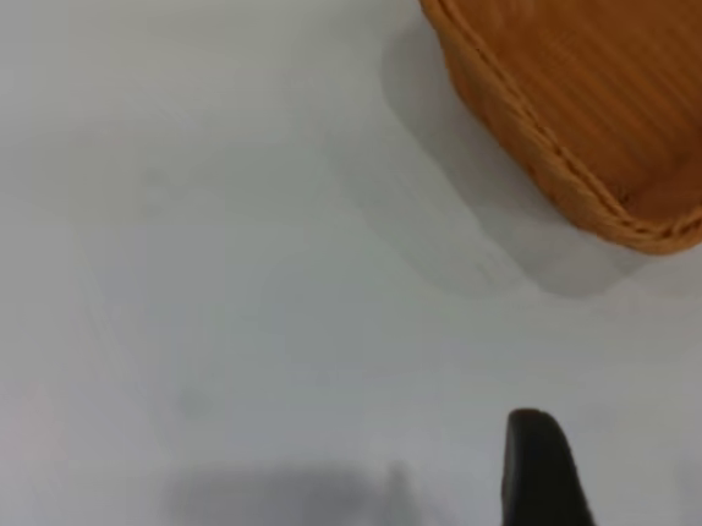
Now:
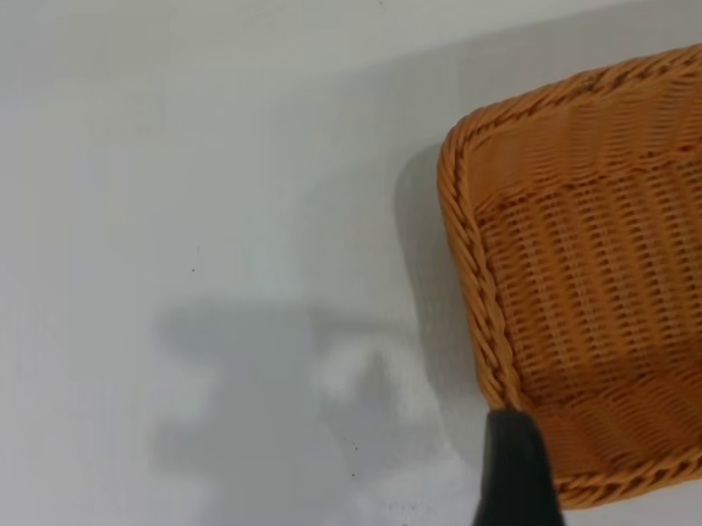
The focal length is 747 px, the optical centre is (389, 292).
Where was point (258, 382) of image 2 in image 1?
[377, 100]
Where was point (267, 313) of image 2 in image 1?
[400, 45]
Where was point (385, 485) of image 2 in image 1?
[474, 221]
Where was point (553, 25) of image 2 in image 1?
out of view
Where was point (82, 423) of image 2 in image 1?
[212, 89]
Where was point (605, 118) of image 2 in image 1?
out of view
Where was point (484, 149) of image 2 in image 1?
out of view
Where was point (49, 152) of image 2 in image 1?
out of view
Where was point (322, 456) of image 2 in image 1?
[420, 179]
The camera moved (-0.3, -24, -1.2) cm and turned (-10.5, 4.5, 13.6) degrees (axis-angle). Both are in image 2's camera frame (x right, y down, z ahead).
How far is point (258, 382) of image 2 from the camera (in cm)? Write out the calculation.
In image 1: (377, 100)
Lens distortion: small
Corrected for the turn = (377, 100) rotated by (10.5, -4.5, -13.6) degrees = (250, -39)
Shift in y = -39 - 382 = -421 px
Pixels from centre = -39 - 292 = -331 px
Depth = (focal length * move down - pixels from centre * move ahead) / shift = (747 * (-24) - (-331) * (-1.2)) / (-421) = (-17928 - 397.2) / (-421) = -18325.2 / (-421) = 43.5 cm
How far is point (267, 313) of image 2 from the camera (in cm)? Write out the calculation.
In image 1: (400, 45)
Lens distortion: small
Corrected for the turn = (400, 45) rotated by (10.5, -4.5, -13.6) degrees = (259, -107)
Shift in y = -107 - 313 = -420 px
Pixels from centre = -107 - 292 = -399 px
Depth = (focal length * move down - pixels from centre * move ahead) / shift = (747 * (-24) - (-399) * (-1.2)) / (-420) = (-17928 - 478.8) / (-420) = -18406.8 / (-420) = 43.8 cm
